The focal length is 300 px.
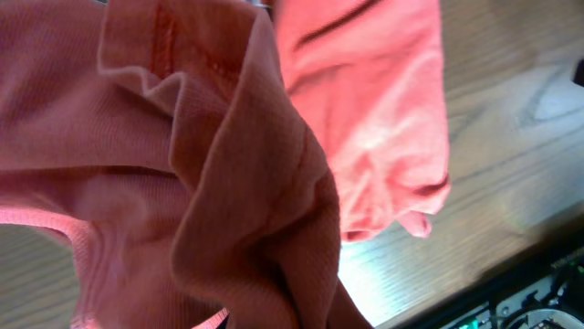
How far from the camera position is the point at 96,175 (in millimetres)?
152

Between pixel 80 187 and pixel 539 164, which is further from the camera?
pixel 539 164

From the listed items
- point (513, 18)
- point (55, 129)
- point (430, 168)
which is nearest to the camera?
point (55, 129)

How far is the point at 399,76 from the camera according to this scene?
0.553ft

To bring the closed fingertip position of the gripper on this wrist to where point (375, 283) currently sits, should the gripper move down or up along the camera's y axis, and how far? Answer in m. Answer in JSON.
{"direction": "down", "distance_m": 0.082}

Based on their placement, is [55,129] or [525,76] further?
[525,76]

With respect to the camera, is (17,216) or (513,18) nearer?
(17,216)

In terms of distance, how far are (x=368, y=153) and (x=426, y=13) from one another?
0.274 ft

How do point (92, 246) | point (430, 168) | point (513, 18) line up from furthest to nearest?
point (513, 18) → point (430, 168) → point (92, 246)

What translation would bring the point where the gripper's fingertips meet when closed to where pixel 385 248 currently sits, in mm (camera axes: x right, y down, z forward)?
(86, 43, 179)

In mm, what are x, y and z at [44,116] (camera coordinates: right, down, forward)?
(-122, -24, 143)

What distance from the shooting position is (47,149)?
14.0 cm

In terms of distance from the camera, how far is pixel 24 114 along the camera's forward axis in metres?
0.143

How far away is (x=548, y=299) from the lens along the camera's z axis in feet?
1.069

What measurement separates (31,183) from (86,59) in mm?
69

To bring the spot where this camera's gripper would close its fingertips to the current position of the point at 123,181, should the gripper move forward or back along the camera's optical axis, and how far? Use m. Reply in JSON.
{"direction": "forward", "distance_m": 0.054}

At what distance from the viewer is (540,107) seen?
0.265 meters

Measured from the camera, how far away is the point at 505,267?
0.333 metres

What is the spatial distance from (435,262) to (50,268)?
327mm

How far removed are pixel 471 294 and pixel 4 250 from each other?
16.40 inches

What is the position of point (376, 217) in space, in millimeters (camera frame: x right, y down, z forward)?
(56, 36, 202)

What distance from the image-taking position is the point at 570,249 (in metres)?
0.325

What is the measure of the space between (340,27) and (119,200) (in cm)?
14.8

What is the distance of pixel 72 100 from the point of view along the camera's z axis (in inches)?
5.61

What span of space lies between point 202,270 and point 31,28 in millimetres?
155

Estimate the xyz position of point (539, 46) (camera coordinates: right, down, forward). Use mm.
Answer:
(203, -98, 242)

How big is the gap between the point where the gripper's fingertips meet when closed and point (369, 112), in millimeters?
112
